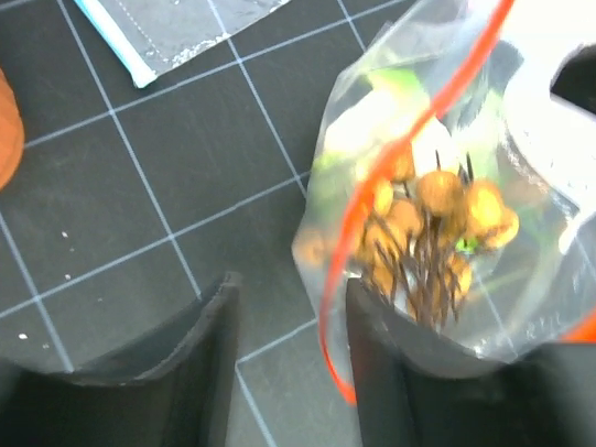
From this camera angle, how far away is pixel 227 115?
0.350 metres

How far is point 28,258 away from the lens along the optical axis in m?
0.313

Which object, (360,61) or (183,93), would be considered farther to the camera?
(360,61)

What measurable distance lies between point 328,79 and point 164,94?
0.441 feet

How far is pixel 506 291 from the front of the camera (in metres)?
0.364

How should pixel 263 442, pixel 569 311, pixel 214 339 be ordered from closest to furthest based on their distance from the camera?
pixel 214 339 < pixel 263 442 < pixel 569 311

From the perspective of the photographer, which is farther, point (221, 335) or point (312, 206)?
point (312, 206)

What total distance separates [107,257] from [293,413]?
0.183m

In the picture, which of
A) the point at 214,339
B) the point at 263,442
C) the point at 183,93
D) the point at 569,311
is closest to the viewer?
the point at 214,339

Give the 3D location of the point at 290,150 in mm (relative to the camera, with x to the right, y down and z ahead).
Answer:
(-6, -59, 353)

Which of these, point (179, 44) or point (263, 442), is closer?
point (263, 442)

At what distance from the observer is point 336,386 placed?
33.3cm

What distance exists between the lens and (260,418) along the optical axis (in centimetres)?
32.2

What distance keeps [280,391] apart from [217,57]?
0.270 meters

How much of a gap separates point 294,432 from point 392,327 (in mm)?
266

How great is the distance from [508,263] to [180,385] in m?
0.360

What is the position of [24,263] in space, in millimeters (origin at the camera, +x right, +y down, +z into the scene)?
(-198, 29, 312)

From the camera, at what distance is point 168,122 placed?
13.45 inches

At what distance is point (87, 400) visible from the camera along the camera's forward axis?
0.141 ft

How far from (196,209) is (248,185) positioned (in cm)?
4.4

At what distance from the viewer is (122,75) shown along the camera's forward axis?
34.1 centimetres

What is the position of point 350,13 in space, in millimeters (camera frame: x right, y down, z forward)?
(46, -182, 378)

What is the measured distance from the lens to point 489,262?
36.2cm
